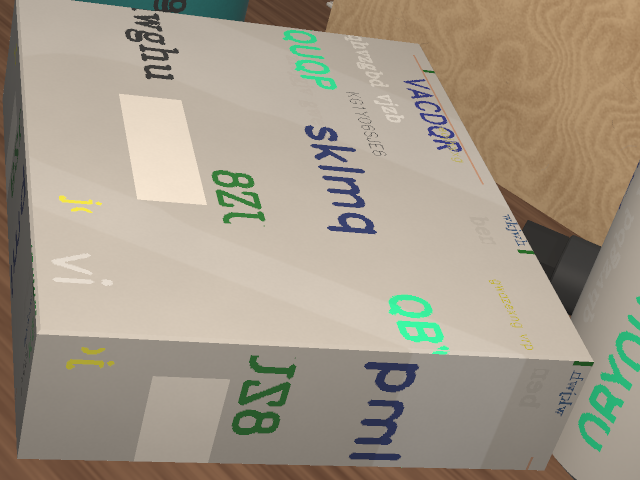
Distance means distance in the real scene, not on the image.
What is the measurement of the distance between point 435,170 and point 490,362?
0.280ft

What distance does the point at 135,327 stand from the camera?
311mm

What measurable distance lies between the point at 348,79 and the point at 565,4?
78 millimetres

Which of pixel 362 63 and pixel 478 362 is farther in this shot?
pixel 362 63

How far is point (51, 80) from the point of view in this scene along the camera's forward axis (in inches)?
15.49

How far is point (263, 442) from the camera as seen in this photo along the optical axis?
1.106ft

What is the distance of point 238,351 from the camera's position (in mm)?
317

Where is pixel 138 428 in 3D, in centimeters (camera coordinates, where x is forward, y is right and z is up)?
(32.5, -4.4, -4.6)

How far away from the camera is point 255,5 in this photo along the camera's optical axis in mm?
567

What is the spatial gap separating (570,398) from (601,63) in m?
0.141

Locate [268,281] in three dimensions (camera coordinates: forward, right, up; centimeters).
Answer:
(33.8, -1.3, -1.0)

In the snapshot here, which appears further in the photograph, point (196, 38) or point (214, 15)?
point (214, 15)

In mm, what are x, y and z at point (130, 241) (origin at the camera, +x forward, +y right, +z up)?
(338, -48, 0)

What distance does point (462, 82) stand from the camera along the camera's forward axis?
19.13 inches

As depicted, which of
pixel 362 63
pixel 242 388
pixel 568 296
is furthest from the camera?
pixel 362 63

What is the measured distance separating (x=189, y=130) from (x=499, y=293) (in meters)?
0.102

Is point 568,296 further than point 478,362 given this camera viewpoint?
Yes

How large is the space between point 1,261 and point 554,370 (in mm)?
159

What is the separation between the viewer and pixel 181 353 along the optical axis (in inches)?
12.36

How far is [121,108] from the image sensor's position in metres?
0.390

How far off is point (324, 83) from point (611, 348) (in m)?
0.142

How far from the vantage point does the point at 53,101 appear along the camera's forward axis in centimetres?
38.4

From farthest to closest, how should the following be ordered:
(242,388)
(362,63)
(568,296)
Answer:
1. (362,63)
2. (568,296)
3. (242,388)
